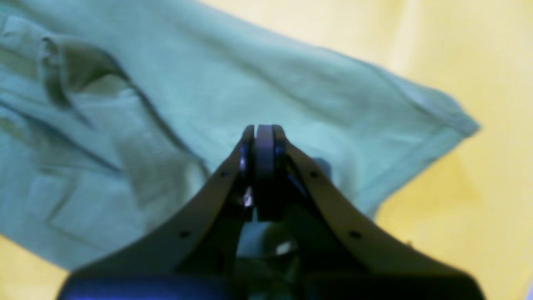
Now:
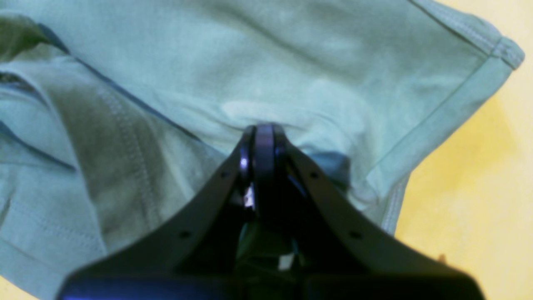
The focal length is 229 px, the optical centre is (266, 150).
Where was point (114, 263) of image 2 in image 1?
on the gripper
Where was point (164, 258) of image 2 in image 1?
on the gripper
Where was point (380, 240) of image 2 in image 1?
on the gripper
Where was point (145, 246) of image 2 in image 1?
on the gripper
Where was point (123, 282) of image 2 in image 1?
on the gripper
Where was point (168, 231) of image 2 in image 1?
on the gripper
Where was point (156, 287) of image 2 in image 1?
on the gripper
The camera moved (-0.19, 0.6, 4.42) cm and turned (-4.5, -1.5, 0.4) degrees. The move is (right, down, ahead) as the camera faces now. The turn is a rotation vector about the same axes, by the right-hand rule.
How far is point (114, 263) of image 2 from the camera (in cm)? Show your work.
In image 1: it moves with the camera, so can't triangulate
Depth by eye ≈ 4.8 cm
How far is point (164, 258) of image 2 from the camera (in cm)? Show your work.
In image 1: it moves with the camera, so can't triangulate
Depth by eye ≈ 4.9 cm
